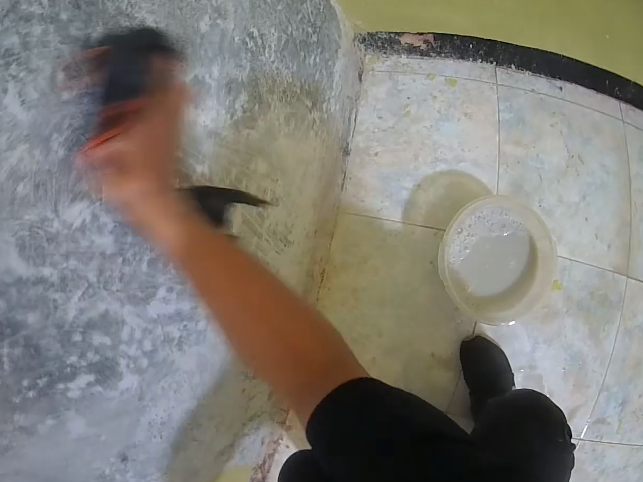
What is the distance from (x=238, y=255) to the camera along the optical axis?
28.2cm

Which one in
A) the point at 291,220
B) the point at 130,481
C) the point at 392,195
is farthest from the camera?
the point at 392,195

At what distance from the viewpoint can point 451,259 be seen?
0.560 m

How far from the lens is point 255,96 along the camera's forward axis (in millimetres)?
420

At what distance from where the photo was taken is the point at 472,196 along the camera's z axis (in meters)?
0.677

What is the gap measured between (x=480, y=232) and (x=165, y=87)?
0.537m

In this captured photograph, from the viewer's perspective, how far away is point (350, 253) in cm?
75.7

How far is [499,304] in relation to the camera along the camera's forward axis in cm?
52.5

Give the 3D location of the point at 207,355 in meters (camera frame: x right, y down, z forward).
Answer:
(-0.161, 0.165, 0.426)

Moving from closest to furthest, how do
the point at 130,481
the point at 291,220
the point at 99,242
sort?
the point at 99,242 → the point at 130,481 → the point at 291,220

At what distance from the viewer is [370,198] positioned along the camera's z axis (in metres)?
0.754

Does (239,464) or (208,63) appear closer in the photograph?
(208,63)

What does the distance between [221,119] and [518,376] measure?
0.738 meters

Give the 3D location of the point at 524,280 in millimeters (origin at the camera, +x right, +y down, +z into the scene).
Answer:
(382, 64, 518)

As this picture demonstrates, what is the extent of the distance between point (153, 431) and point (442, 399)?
22.83 inches

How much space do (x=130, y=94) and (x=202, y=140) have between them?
0.140 m

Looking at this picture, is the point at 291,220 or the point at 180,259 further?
the point at 291,220

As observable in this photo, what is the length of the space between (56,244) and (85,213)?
40 millimetres

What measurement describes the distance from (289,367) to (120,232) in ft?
0.685

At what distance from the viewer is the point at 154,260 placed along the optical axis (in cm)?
31.5

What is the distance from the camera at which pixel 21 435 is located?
163 mm

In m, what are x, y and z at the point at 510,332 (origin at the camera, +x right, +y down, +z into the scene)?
(0.425, 0.187, 0.608)

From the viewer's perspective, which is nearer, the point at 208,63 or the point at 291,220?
the point at 208,63
